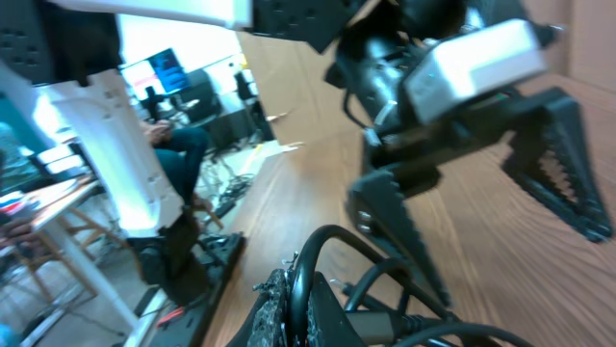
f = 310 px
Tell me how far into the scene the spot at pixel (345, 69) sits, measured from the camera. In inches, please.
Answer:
9.8
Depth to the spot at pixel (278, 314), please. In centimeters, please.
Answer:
6.7
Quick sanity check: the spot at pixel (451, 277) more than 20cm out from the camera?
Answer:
Yes
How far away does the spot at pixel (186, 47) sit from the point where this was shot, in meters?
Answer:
3.478
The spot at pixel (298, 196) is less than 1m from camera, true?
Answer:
Yes
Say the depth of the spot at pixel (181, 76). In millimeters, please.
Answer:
2649
